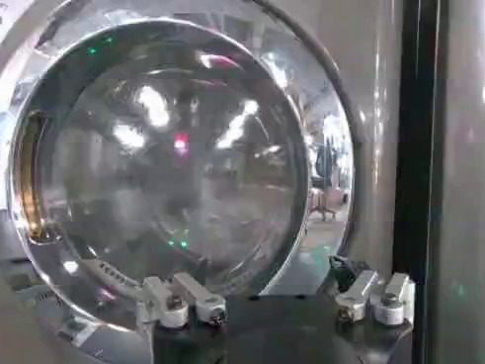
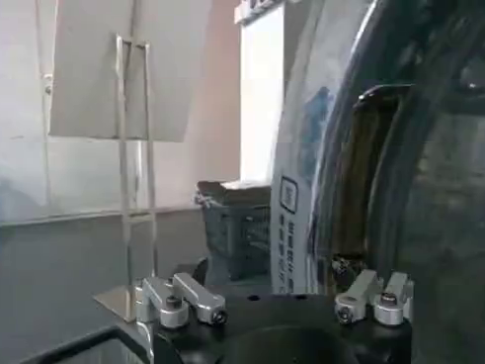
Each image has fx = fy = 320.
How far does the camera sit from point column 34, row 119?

284.0 centimetres from the camera.

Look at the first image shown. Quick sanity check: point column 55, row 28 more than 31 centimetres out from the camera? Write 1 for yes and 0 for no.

1

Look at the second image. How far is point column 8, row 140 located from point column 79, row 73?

Roughly 208.4 centimetres.

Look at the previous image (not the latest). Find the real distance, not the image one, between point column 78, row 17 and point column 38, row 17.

They're about 7.1 centimetres apart.

